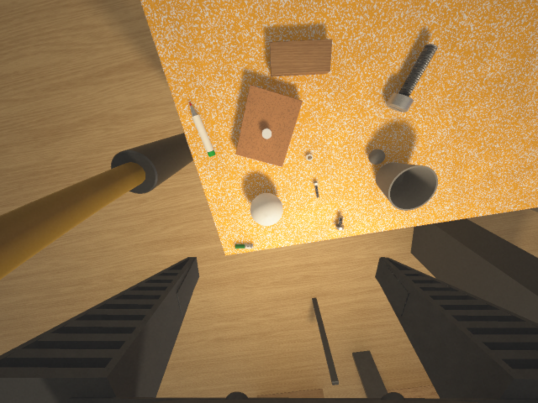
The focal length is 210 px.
**What tool-frame translation puts the tip on the box at pixel (270, 117)? No need to be exact.**
left by 9 mm, up by 77 mm, forward by 299 mm

**Which of the two, the ball at pixel (266, 209) or the bolt at pixel (316, 188), is closer to the fingers of the gripper?**
the ball

**What's the depth to the ball at pixel (377, 156)? No need to be exact.**
393 mm

**Which is nearer the gripper: the cap at pixel (266, 133), or the block at pixel (300, 57)?**
the cap

**How much farther forward along the gripper's pointing direction is the cup at pixel (407, 185) than the fingertips? No need to be exact.**
316 mm

**Is the marker at pixel (202, 132) within a radius of 200 mm around the gripper fingertips?**
no

